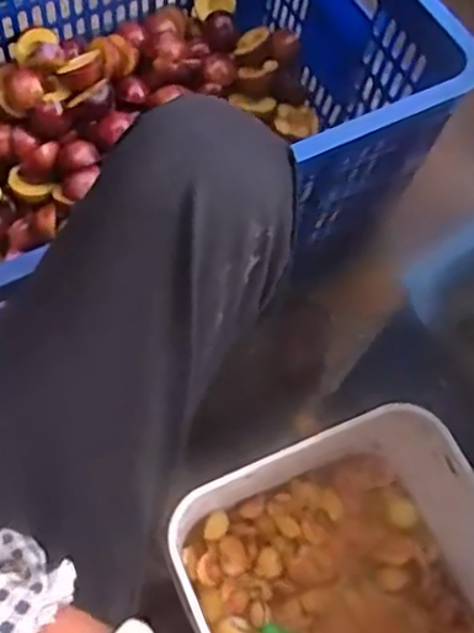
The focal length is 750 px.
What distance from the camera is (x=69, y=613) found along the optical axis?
0.920 ft

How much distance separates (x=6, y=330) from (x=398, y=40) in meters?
0.486

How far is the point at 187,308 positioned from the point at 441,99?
340 millimetres

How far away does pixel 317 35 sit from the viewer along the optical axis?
0.842 m

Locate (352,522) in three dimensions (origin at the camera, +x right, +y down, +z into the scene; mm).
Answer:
(91, 166, 664)

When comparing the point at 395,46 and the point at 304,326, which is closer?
the point at 395,46

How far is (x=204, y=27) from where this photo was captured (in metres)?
0.852

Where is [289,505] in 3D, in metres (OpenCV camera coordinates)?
(0.040, 0.153, 0.661)

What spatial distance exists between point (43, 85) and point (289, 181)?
50.0 cm

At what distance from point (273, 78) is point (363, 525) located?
474 millimetres

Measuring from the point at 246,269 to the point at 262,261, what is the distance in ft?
0.036

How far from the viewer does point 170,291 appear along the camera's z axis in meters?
0.371

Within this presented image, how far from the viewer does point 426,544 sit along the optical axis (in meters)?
0.668

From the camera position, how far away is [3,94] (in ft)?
2.524

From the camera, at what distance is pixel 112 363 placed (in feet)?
1.229

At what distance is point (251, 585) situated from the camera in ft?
2.097

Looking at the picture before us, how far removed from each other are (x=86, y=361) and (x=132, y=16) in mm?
612

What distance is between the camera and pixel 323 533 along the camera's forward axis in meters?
0.657

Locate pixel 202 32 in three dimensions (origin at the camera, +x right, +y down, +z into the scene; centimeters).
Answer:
(-4.0, -34.0, 85.8)
